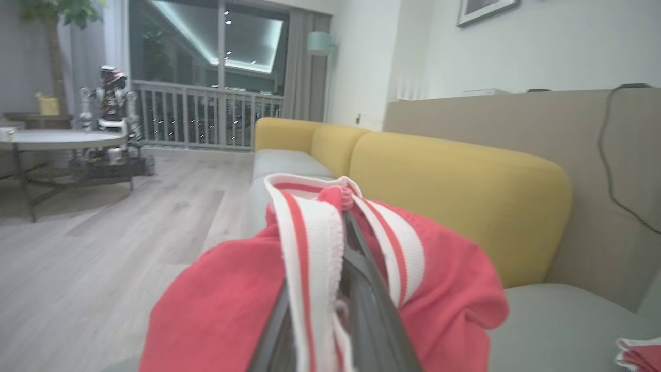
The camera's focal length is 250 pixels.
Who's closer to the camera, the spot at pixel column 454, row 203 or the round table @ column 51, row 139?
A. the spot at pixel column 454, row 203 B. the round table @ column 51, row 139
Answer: A
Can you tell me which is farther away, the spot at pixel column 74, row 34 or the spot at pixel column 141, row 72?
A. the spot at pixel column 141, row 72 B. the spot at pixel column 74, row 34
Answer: A
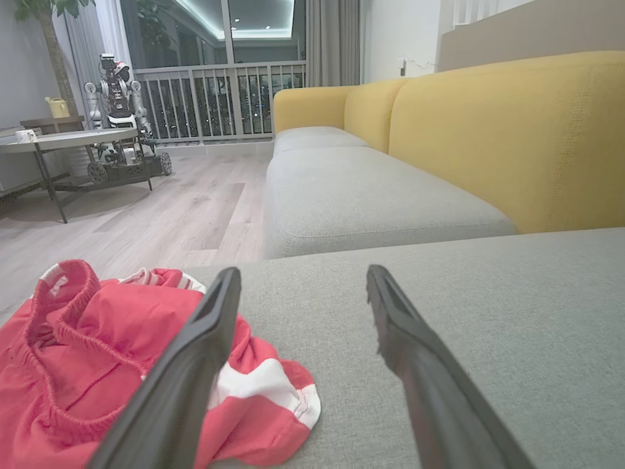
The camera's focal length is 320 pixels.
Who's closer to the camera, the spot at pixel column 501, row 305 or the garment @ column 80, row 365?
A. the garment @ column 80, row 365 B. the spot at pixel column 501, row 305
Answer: A
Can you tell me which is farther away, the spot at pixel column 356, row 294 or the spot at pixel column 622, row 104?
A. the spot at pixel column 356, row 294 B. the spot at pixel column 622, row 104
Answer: B
